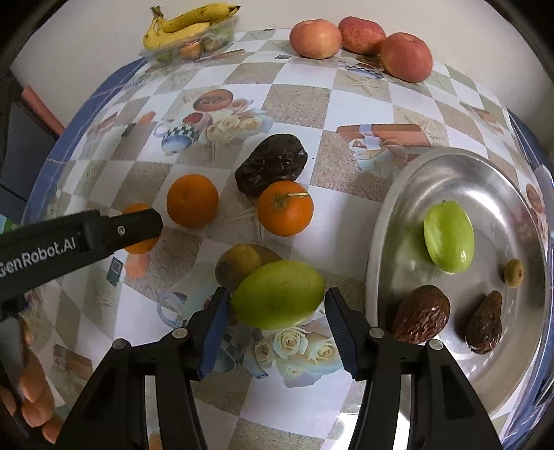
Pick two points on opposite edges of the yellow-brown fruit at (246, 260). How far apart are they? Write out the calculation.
Physical size ≈ 4.3 cm
Opposite edges: (216, 280), (266, 247)
Size in the image = √((266 - 216)² + (280 - 247)²) = 60 px
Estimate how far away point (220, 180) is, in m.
0.171
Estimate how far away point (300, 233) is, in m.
0.149
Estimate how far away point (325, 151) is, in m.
0.166
